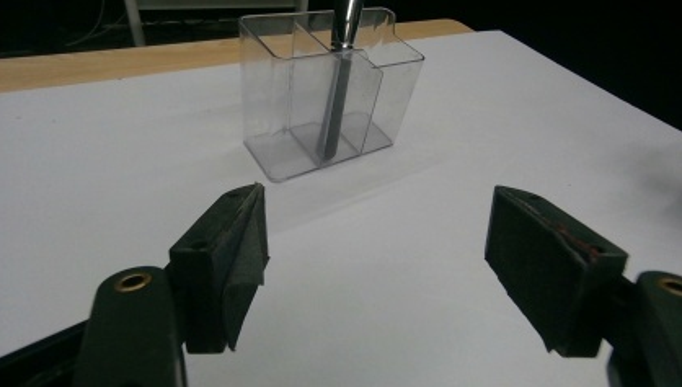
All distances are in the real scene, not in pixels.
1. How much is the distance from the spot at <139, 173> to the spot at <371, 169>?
roughly 7.0in
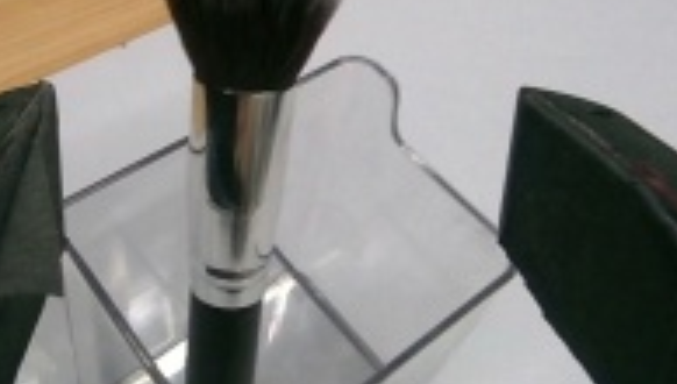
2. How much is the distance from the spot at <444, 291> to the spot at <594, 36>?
roughly 8.7in
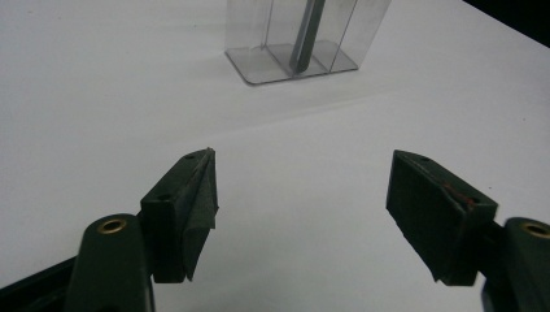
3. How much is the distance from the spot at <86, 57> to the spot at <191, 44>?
roughly 3.4in
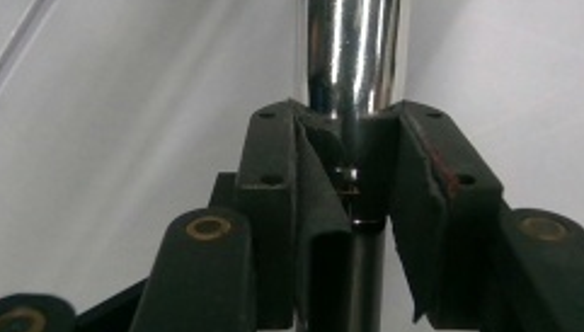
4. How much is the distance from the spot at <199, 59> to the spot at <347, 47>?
roughly 2.3in
